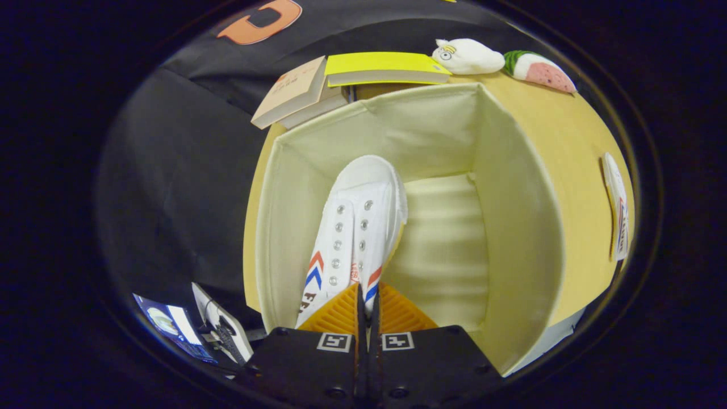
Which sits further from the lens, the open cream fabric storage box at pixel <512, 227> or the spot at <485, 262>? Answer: The spot at <485, 262>, by depth.
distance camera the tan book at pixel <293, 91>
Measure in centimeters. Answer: It's 24.8 centimeters away.
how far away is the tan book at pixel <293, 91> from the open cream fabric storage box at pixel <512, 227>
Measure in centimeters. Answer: Roughly 39.6 centimeters in a straight line.
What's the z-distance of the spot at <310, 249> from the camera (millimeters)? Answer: Close to 175 millimeters.
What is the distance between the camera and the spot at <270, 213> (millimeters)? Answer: Depth: 136 millimeters.
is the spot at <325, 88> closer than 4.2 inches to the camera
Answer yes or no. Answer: no
